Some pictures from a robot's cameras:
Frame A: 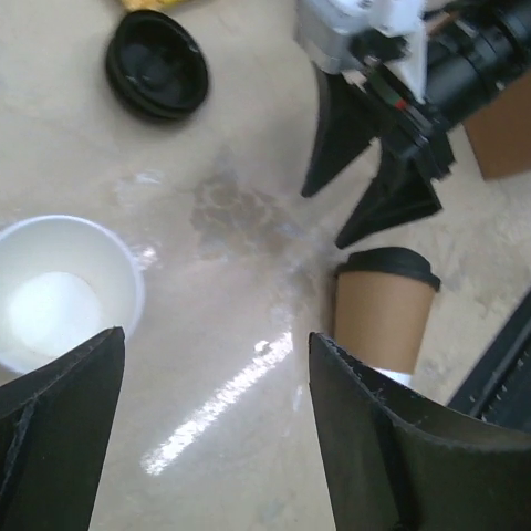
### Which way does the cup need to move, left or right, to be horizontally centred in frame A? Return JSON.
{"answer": "right"}

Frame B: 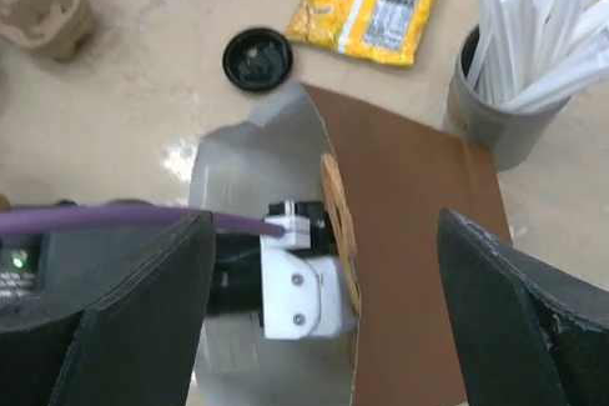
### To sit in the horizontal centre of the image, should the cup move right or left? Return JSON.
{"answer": "left"}

